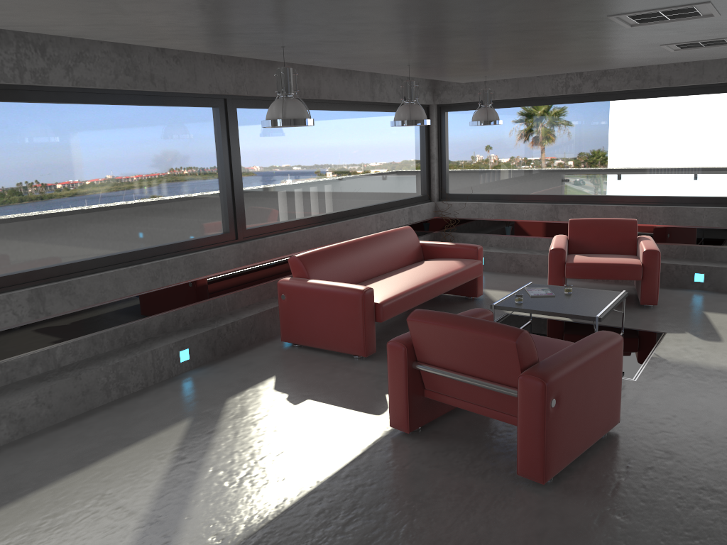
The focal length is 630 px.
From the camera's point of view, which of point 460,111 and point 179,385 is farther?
point 460,111

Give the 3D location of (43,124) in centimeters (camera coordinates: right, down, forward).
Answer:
(-247, -114, 487)

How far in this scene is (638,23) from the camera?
4.18 m

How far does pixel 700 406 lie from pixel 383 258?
3638 millimetres

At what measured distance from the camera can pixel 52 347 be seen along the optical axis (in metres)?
4.92

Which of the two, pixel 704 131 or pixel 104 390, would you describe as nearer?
pixel 104 390

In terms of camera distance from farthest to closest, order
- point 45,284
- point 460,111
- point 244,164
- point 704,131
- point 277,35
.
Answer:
point 460,111 → point 704,131 → point 244,164 → point 45,284 → point 277,35

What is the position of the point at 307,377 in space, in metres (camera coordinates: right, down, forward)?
(-0.47, 0.90, 5.36)

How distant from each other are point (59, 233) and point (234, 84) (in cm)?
229

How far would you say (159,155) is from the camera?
5.77m

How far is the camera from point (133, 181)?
5565 mm

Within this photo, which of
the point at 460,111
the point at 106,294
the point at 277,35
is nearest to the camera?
the point at 277,35

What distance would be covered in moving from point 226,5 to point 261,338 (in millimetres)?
3865

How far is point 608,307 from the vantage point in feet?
18.2

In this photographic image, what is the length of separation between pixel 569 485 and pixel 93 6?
3.54 metres

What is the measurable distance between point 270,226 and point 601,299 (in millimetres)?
3528

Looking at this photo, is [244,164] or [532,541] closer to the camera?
[532,541]

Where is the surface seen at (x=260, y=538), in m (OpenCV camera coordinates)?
(-0.52, 1.35, 3.20)

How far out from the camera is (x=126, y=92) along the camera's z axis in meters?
5.35

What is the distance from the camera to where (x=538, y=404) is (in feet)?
11.2

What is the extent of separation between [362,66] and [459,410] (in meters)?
3.31

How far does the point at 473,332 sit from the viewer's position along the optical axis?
12.0 feet

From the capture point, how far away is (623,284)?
8.12 metres
